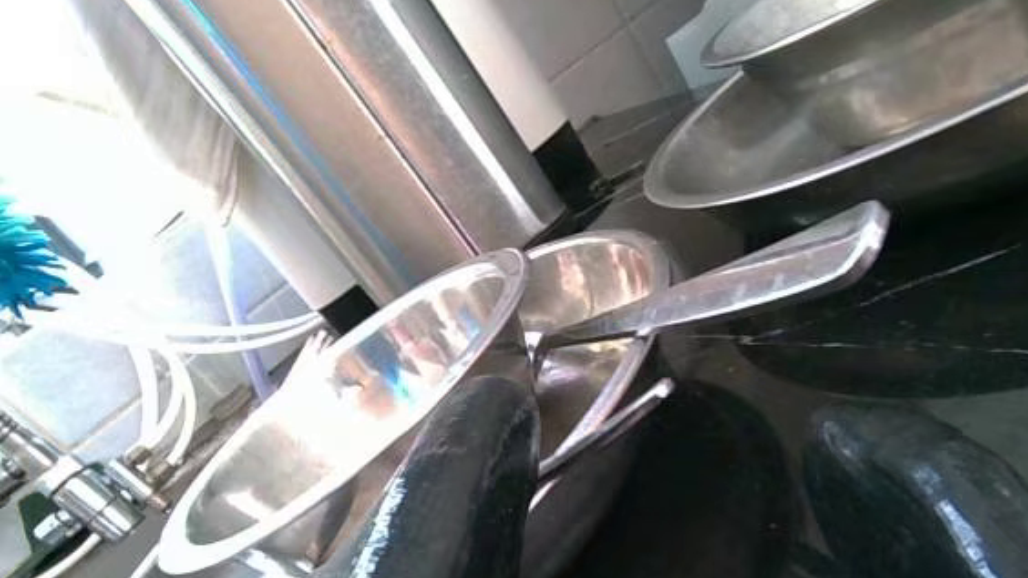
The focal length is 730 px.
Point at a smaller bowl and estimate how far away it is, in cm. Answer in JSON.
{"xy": [265, 496], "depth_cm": 21.8}
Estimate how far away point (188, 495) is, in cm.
21.3
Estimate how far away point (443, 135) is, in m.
0.340
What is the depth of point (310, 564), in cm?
18.0
